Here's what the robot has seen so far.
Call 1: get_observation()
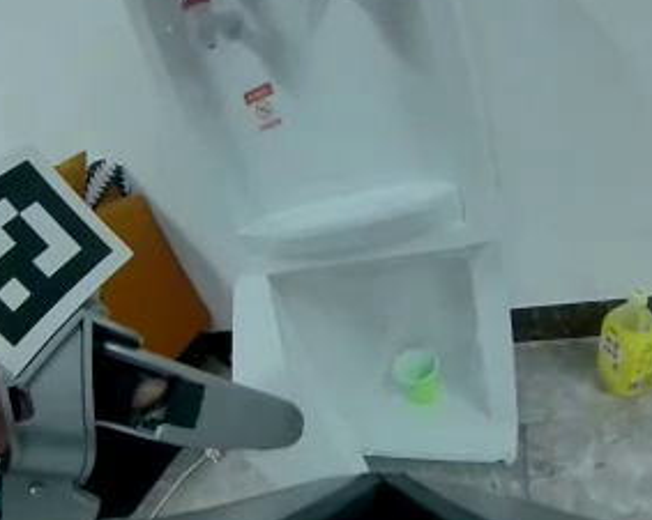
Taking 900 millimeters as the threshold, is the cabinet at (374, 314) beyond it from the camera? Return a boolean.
False
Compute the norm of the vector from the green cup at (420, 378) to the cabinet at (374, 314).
Around 148 millimeters.
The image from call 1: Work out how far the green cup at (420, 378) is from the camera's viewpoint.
Around 529 millimeters.
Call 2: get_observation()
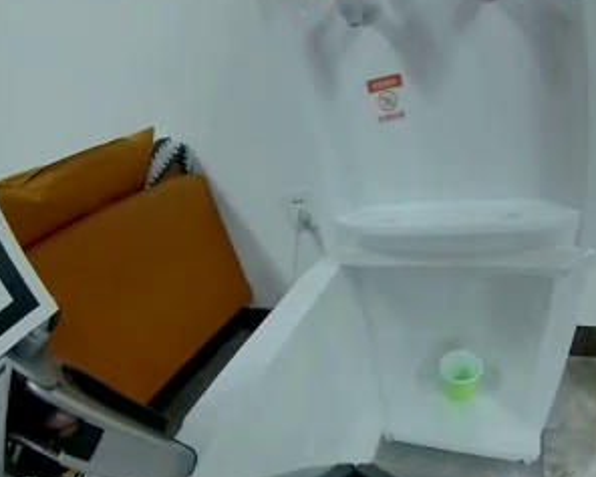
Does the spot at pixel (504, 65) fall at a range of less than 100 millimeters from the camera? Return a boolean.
False
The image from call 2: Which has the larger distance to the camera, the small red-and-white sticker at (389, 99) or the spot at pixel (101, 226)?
The spot at pixel (101, 226).
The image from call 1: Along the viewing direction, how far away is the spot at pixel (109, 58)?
Around 665 millimeters.
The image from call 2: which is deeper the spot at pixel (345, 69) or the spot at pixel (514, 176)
The spot at pixel (345, 69).
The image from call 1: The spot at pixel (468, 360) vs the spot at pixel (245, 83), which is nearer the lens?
The spot at pixel (245, 83).
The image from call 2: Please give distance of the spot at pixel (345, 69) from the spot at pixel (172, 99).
Around 609 millimeters.
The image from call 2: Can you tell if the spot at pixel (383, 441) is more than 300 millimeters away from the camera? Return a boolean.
True
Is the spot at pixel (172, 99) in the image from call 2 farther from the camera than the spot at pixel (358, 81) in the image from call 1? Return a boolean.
True
